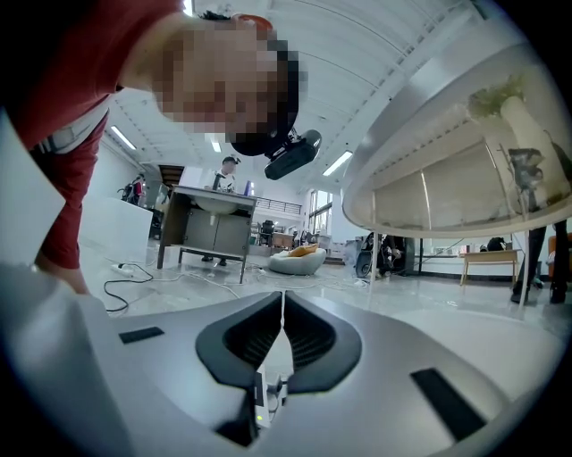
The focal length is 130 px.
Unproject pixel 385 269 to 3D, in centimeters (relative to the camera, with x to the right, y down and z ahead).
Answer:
(170.6, 74.6, 196.1)

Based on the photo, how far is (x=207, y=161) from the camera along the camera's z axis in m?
3.943

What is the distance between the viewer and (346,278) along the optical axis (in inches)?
66.97

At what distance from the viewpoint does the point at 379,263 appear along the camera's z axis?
6.488ft

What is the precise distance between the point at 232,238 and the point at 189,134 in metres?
3.380

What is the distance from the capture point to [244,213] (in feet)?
4.975

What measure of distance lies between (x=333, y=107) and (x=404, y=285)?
3032 mm

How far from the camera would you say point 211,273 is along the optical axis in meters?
1.139

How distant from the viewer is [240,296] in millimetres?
759

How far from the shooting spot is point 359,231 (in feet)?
14.035

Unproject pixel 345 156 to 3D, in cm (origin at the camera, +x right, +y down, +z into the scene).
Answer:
(134.7, -157.4, 274.3)

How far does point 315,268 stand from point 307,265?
194mm

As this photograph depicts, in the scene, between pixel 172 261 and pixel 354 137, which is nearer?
pixel 172 261

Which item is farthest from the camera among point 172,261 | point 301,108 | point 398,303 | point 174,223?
point 301,108

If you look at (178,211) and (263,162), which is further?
(263,162)

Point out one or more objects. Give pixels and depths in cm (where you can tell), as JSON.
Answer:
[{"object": "beanbag", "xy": [298, 260], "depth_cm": 166.0}, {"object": "desk", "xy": [210, 223]}]

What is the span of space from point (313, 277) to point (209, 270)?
4.077 feet

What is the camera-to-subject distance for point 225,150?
3422 millimetres
